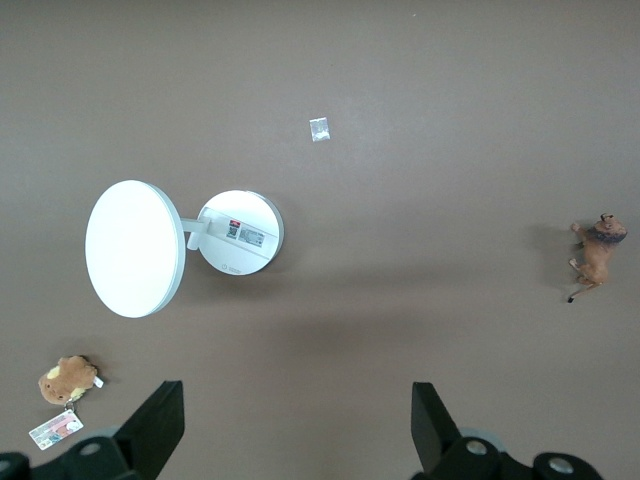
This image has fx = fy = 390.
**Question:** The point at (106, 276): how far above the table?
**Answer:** 234 mm

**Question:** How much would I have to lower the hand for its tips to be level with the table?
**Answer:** 400 mm

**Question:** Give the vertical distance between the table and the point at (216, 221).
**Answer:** 30 mm

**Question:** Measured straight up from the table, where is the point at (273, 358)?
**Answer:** 0 mm

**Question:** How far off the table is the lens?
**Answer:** 554 mm

